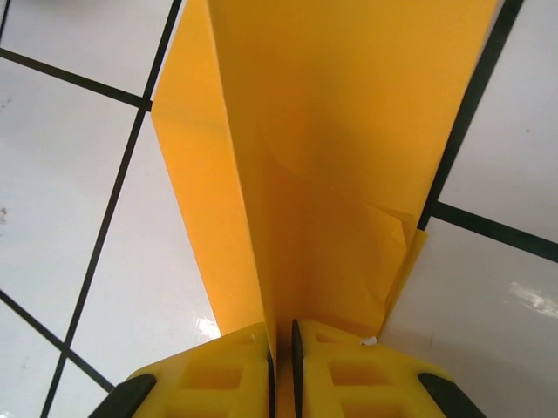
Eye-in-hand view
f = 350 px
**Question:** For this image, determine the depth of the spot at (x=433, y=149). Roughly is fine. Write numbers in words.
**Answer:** three inches

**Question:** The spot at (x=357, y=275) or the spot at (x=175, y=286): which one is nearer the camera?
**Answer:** the spot at (x=357, y=275)

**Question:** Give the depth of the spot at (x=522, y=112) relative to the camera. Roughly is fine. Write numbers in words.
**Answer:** three inches

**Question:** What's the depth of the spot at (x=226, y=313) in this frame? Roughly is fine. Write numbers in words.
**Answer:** four inches

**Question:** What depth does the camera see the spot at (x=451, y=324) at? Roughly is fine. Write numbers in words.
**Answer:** three inches

